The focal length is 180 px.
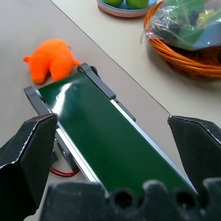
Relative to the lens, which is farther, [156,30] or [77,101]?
[156,30]

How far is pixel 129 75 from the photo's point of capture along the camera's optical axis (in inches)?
15.18

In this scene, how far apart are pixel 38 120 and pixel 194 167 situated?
2.82 inches

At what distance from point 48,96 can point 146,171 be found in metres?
0.169

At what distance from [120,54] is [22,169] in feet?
1.299

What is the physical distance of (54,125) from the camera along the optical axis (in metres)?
0.097

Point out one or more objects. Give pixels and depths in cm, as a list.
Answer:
- dark green belt (103,138): 23.0 cm

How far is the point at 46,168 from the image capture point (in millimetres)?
80

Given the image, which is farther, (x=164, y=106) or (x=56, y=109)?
(x=164, y=106)

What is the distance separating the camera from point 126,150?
0.223m

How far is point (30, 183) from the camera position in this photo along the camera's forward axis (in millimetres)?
62

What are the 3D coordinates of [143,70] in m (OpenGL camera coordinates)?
(0.072, 0.087, -0.396)

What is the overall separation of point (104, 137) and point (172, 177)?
0.297ft

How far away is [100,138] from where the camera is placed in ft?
0.751

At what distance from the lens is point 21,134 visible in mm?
67

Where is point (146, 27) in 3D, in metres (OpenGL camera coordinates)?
(0.072, 0.165, -0.364)

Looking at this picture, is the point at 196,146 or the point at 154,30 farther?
the point at 154,30

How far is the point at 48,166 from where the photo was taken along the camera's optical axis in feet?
0.278
